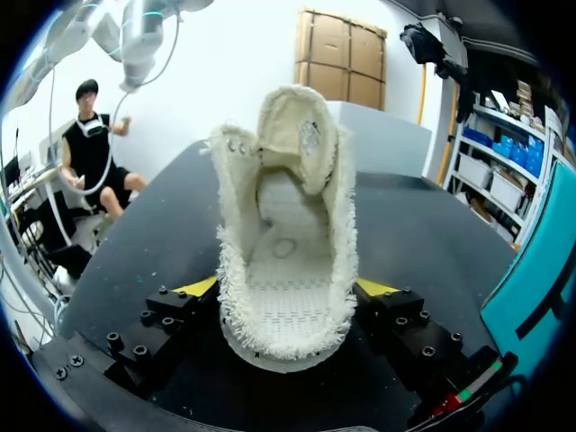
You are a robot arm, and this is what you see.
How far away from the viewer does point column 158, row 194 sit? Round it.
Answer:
I'd estimate 24 centimeters.
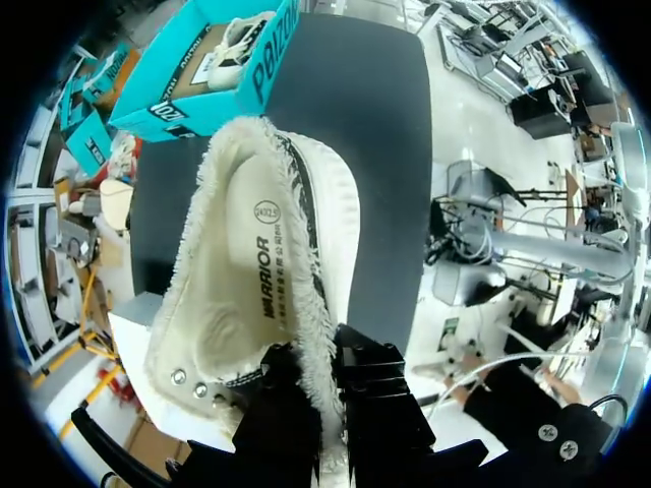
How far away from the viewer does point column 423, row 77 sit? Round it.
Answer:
I'd estimate 37 centimeters.
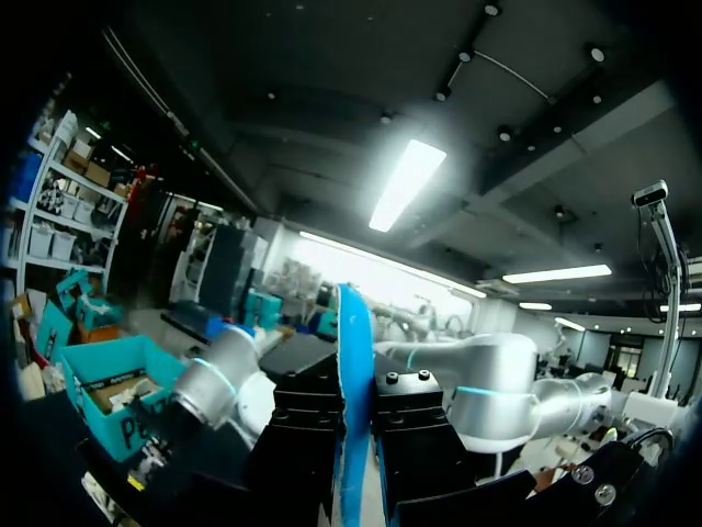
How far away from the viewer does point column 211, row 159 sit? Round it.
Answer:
I'd estimate 296 centimeters.
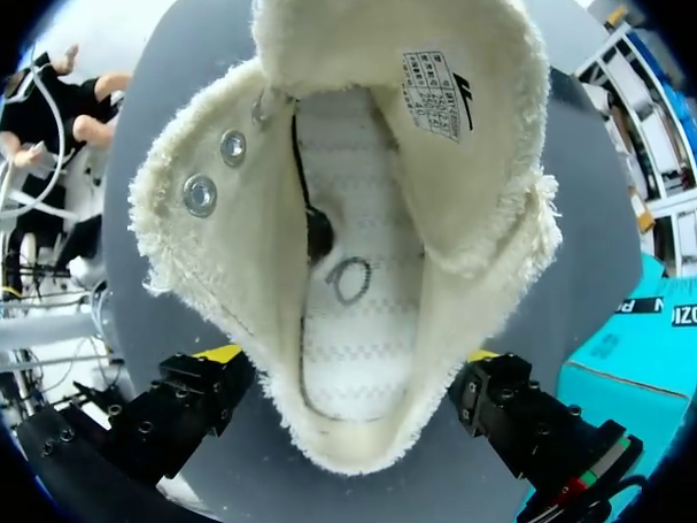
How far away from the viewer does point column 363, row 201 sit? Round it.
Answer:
I'd estimate 14 centimeters.
